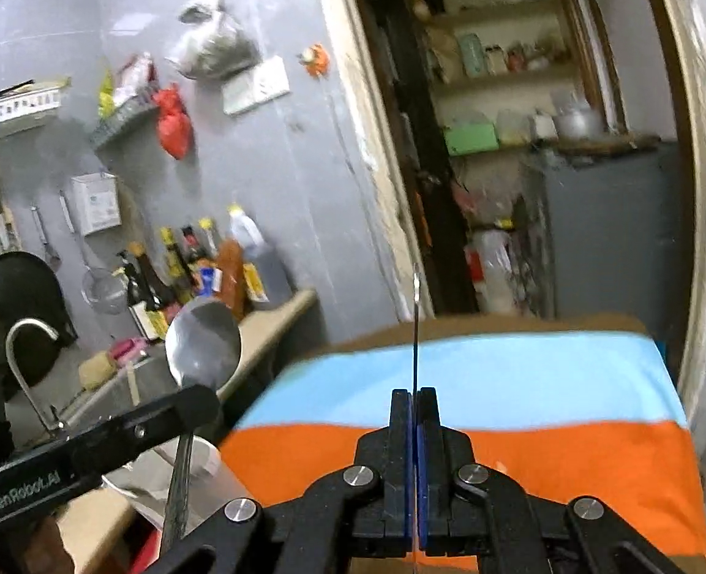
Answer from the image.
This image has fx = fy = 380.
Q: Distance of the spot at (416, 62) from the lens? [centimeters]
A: Looks like 135.1cm.
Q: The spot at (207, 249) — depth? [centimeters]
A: Roughly 96.3cm.
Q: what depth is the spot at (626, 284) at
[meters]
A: I'd say 0.967m.
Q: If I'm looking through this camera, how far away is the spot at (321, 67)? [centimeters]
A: It's 67.4cm away.
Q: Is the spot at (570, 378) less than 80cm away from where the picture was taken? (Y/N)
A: Y
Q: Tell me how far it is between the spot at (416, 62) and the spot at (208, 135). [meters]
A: Looks like 0.967m.
